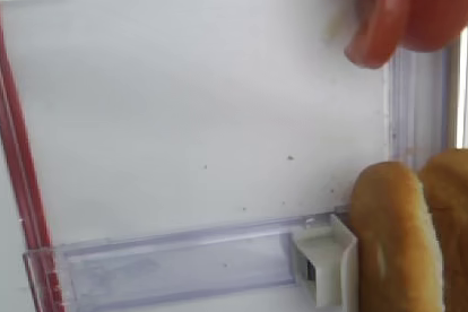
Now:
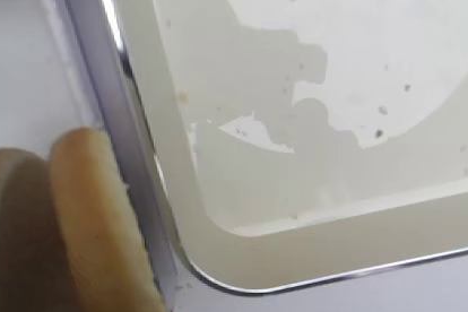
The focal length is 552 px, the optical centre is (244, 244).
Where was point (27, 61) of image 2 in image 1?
[360, 112]
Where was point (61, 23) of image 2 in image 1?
[390, 88]
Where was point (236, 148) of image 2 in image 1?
out of view
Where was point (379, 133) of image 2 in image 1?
out of view
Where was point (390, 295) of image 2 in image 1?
out of view
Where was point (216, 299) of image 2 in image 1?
hidden
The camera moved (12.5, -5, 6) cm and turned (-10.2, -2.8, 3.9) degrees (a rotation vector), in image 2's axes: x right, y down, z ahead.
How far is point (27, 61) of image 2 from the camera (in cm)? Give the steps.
Same point in image 1: (360, 112)
Lens distortion: small
Corrected for the turn = (360, 112) rotated by (10.2, 2.8, -3.9) degrees = (383, -9)
Shift in x = 383 - 27 = 356 px
Pixels from centre = 383 - 244 = 139 px
Depth = (focal length * move right - pixels from centre * move ahead) / shift = (552 * 12.5 - 139 * 6) / 356 = (6900 - 834) / 356 = 6066 / 356 = 17.0 cm
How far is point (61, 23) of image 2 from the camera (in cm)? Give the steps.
Same point in image 1: (390, 88)
Lens distortion: small
Corrected for the turn = (390, 88) rotated by (10.2, 2.8, -3.9) degrees = (416, -40)
Shift in x = 416 - 61 = 355 px
Pixels from centre = 416 - 244 = 172 px
Depth = (focal length * move right - pixels from centre * move ahead) / shift = (552 * 12.5 - 172 * 6) / 355 = (6900 - 1032) / 355 = 5868 / 355 = 16.5 cm
